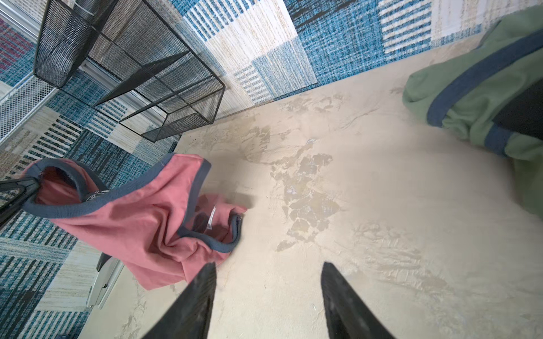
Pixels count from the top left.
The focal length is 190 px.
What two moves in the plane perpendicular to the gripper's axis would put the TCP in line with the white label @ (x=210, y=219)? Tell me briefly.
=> Shift 0.111 meters left and 0.169 meters down.
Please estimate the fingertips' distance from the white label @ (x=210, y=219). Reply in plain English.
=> Straight-line range from the fingertips to the white label @ (x=210, y=219): 0.309 meters.
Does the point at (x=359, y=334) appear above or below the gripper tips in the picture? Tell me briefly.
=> The point at (x=359, y=334) appears below the gripper tips in the picture.
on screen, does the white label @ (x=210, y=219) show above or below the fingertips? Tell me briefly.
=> The white label @ (x=210, y=219) appears above the fingertips in the picture.
